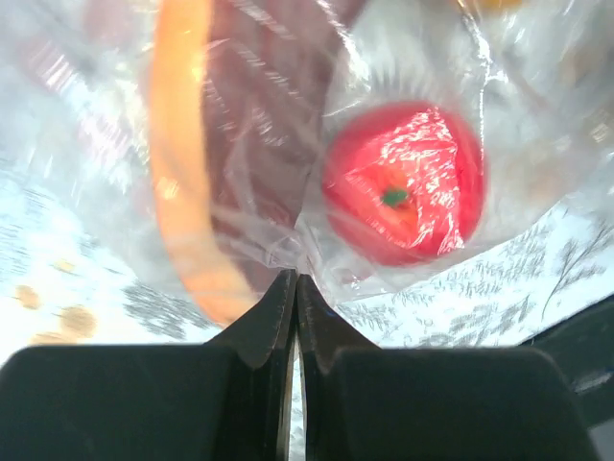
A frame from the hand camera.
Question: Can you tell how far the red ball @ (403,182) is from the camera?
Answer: Approximately 16.1 centimetres

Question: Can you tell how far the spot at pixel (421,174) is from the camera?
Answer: Approximately 16.0 centimetres

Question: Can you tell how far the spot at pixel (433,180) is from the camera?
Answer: Approximately 16.0 centimetres

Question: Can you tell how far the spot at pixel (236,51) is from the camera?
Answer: Approximately 19.0 centimetres

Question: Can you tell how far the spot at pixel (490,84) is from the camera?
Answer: Approximately 19.6 centimetres

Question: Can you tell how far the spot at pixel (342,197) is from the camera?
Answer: Approximately 16.8 centimetres

